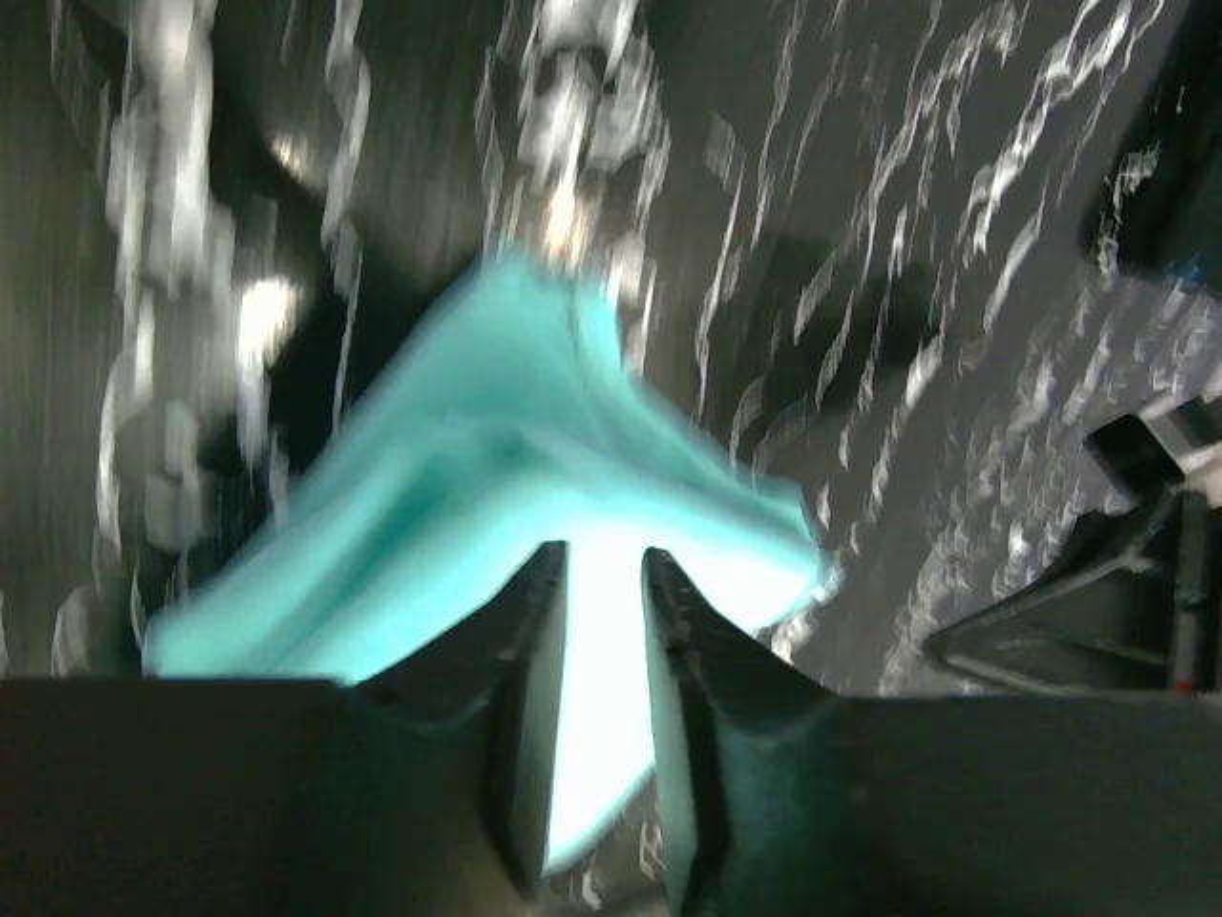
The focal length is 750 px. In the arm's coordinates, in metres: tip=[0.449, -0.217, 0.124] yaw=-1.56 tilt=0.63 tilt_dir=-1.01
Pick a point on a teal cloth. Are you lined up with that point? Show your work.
Teal cloth: pixel (520, 381)
Spot straight below the gripper: (422, 372)
Offset right in the image ≈ 0.028 m
Offset up in the image ≈ -0.005 m
Image right, in the arm's axes = (cos(yaw), sin(yaw)) = (cos(-1.56), sin(-1.56)) = (0.011, -1.000)
Image up, in the arm's axes = (-sin(yaw), cos(yaw)) = (1.000, 0.011)
Move = offset right × image right + offset up × image up = 0.028 × (0.011, -1.000) + (-0.005) × (1.000, 0.011) = (-0.005, -0.028) m
Goal = tip + move = (0.449, -0.217) + (-0.005, -0.028) = (0.444, -0.245) m
Length of the move = √((-0.005)² + (-0.028)²) = 0.028 m
Lined up (within 0.02 m)? 0.028 ≥ 0.02, so no
